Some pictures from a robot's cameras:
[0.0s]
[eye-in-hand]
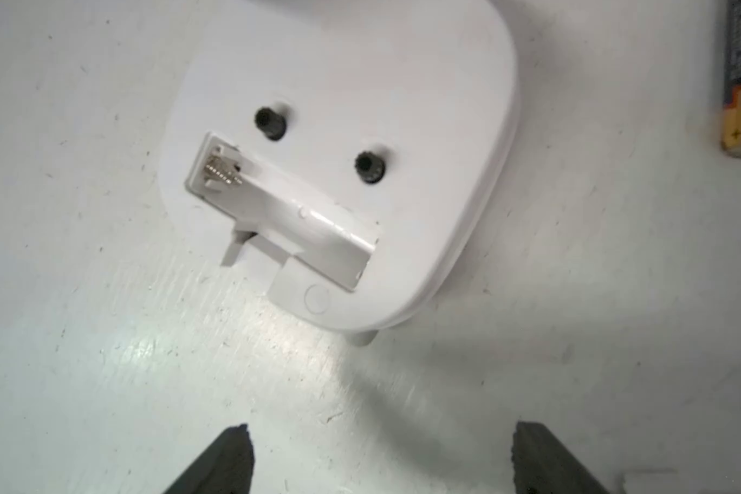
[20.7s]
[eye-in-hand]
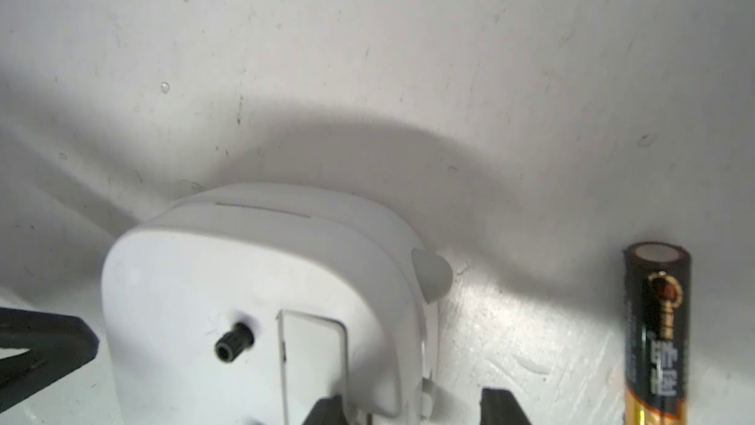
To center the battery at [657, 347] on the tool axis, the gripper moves sixty-five millimetres to the right and seven millimetres up.
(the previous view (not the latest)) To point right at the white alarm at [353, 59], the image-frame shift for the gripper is up.
